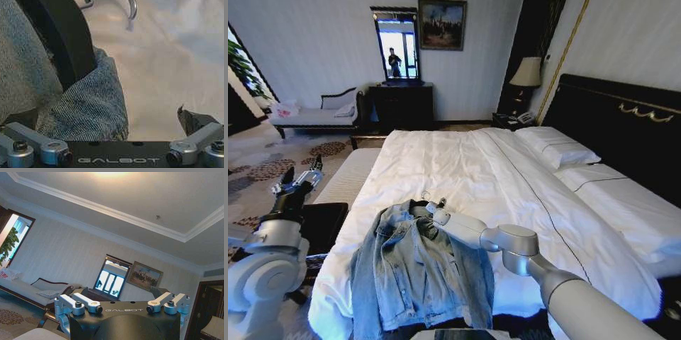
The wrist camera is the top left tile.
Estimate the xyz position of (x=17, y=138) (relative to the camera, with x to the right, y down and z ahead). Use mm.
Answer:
(-41, 24, 130)

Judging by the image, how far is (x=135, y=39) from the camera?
33.2 cm

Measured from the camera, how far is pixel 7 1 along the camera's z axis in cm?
18.7

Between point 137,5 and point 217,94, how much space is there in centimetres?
14.8

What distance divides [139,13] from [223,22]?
16.0cm

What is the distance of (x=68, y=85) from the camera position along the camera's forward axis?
0.20 metres

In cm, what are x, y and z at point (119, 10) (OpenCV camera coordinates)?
(0.8, -8.4, 33.3)

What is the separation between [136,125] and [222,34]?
9.07 inches

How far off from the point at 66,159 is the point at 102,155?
0.01m

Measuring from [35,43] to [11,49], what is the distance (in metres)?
0.02

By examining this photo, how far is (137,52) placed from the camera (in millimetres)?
325

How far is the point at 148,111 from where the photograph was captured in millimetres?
298

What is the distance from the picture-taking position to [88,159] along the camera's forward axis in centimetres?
12.1

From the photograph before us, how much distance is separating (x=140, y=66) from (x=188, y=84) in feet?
0.24

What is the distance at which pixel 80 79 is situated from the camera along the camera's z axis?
0.20 meters

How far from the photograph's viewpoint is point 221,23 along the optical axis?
17.32 inches

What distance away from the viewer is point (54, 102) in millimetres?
195

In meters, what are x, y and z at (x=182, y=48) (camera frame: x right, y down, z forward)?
(0.089, -0.045, 0.379)
